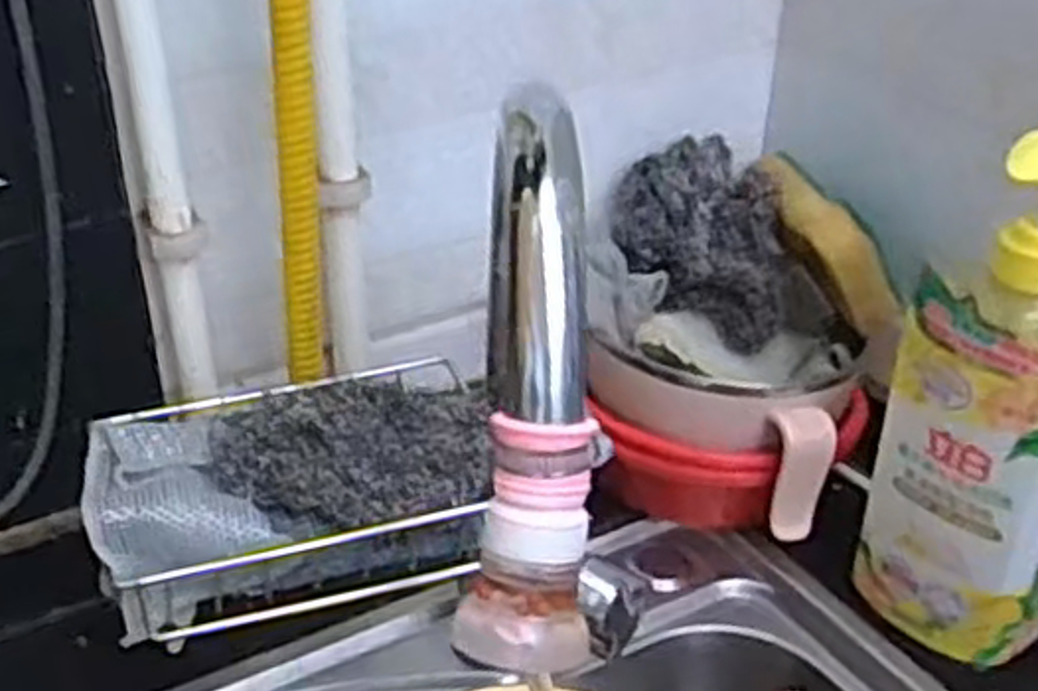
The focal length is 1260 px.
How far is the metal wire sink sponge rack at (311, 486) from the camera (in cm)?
55.2
